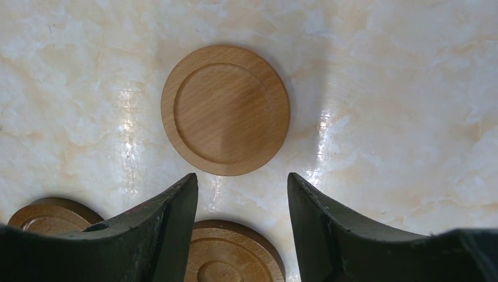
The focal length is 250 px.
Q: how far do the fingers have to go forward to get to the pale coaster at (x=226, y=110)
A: About 49 mm.
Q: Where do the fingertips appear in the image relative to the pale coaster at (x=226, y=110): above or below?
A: Below.
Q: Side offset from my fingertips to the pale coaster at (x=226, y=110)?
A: Left by 11 mm.
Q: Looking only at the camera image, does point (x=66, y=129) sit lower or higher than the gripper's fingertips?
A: Higher.
